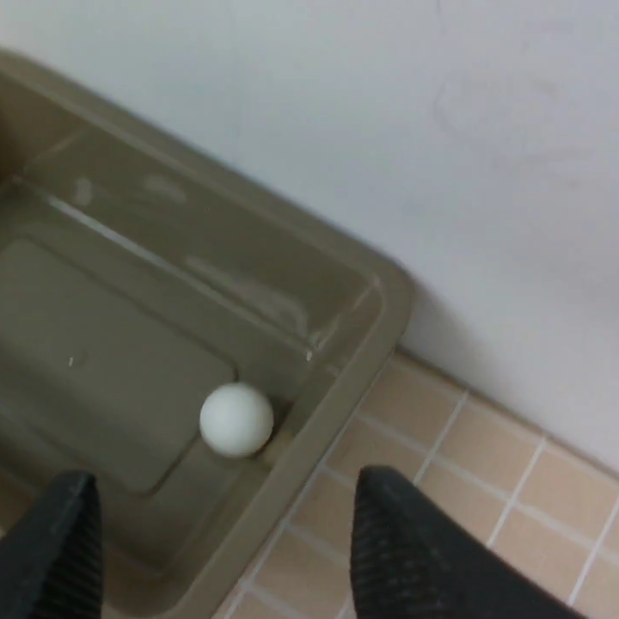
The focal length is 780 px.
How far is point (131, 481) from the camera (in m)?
0.43
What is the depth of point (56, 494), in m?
0.11
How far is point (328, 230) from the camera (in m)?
0.40
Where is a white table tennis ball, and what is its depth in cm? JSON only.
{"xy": [235, 418], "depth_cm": 41.2}
